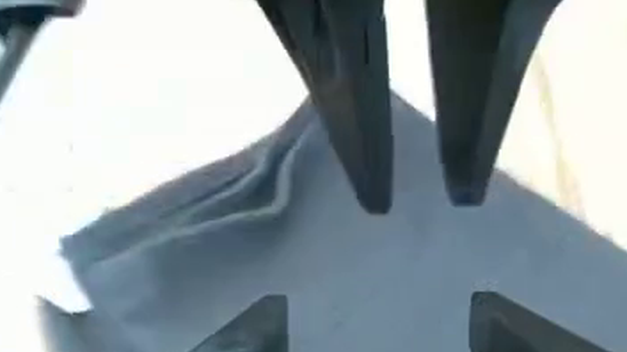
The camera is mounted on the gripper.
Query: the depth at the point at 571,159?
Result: Around 284 millimetres.
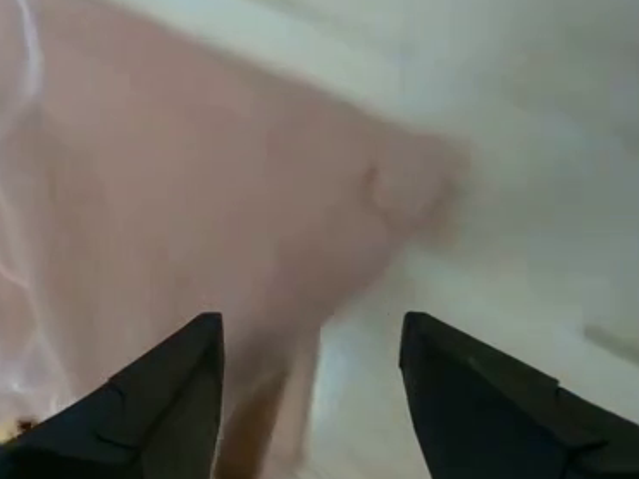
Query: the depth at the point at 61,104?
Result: Around 180 millimetres.
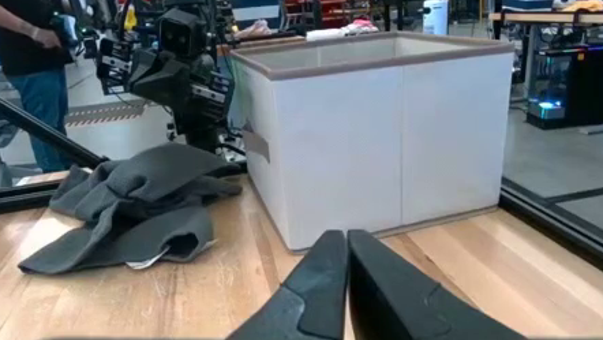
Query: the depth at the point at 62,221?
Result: Around 653 millimetres.
